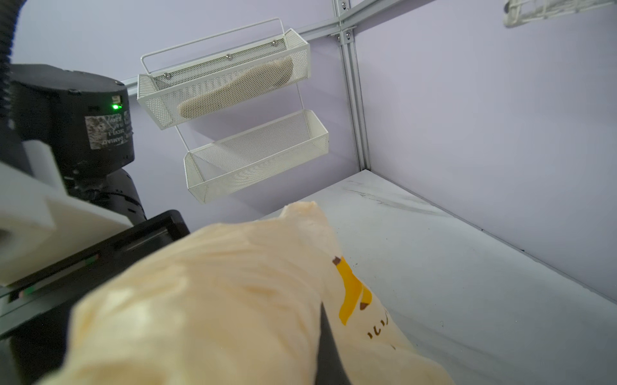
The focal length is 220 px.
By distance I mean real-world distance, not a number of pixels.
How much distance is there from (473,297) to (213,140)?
0.594 meters

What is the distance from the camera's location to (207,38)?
1.596 feet

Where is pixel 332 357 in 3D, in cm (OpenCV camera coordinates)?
(0.8, 4.7, 6.3)

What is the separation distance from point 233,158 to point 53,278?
0.490m

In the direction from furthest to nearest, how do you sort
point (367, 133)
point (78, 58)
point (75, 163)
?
point (367, 133)
point (78, 58)
point (75, 163)

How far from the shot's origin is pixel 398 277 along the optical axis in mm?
357

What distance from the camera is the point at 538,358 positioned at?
234 millimetres

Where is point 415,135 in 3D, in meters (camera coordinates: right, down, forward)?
(0.249, -0.108, 0.487)

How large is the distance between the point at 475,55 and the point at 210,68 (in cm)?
50.9

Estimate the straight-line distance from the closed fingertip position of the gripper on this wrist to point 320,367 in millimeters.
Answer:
36

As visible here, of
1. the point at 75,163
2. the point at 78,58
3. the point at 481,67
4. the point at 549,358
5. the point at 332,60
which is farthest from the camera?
the point at 332,60

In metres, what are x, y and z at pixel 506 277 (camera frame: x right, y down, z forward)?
(0.291, 0.123, 0.312)

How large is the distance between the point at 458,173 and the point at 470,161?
35 millimetres

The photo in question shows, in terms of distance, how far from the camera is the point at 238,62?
20.00 inches

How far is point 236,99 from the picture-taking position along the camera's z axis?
440 mm

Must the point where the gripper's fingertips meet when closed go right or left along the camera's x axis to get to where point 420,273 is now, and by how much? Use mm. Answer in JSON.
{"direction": "right", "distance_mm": 191}

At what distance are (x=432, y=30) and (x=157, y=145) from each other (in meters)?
0.617

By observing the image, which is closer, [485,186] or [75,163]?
[75,163]

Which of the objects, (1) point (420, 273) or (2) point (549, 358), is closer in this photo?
(2) point (549, 358)

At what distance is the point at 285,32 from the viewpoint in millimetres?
506

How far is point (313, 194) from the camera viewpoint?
0.662 meters

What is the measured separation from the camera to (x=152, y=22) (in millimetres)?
453

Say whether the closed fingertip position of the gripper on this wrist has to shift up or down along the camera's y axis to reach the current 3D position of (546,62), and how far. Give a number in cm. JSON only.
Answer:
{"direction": "up", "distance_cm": 18.8}

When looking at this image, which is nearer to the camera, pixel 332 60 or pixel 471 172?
pixel 471 172

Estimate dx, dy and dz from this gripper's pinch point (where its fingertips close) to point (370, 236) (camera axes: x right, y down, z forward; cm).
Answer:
(13.9, 4.8, 35.9)

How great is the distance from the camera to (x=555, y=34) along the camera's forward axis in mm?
240

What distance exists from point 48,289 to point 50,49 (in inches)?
22.64
